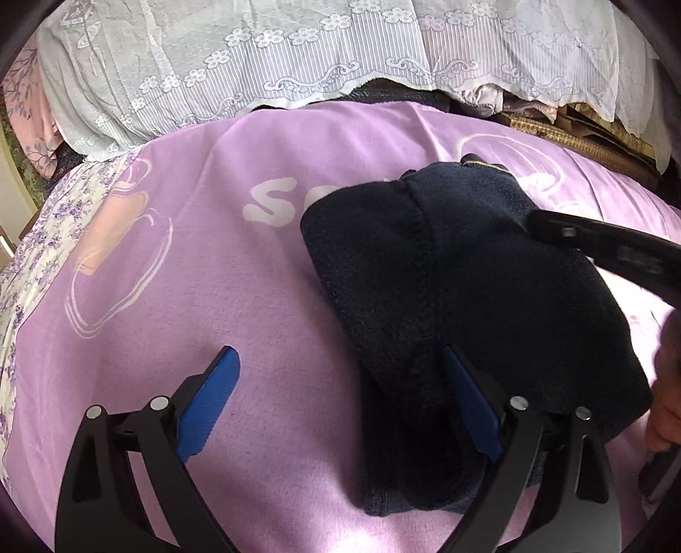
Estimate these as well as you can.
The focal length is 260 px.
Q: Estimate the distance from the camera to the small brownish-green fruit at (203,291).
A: small brownish-green fruit not found
Q: Where in the image can you see any blanket?
A: (276,298)
Q: Looking at this photo, is the spot at (135,373) farther from the camera than the spot at (428,442)? Yes or no?
A: yes
